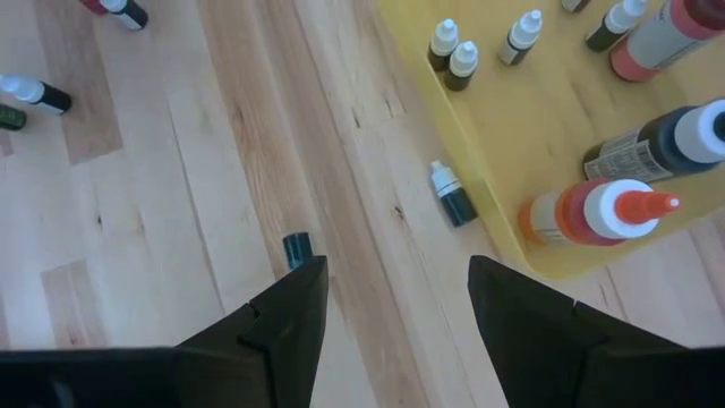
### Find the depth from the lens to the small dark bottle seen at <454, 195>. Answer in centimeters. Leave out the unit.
25

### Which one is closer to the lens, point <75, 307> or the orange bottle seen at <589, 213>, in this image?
orange bottle seen at <589, 213>

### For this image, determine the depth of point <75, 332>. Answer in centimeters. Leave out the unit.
28

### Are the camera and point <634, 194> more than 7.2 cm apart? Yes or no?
yes

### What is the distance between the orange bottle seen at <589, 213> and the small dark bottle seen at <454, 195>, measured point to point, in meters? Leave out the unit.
0.09

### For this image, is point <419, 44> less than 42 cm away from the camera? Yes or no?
yes

